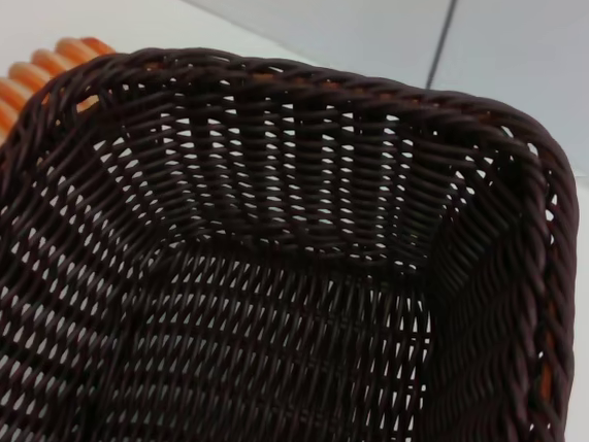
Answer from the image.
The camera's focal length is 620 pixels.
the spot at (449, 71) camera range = 41.7 cm
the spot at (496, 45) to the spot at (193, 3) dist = 24.3 cm
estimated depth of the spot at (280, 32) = 47.4 cm
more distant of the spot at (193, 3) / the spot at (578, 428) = the spot at (193, 3)
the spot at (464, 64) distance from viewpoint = 40.7 cm
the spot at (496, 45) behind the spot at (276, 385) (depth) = 9.2 cm
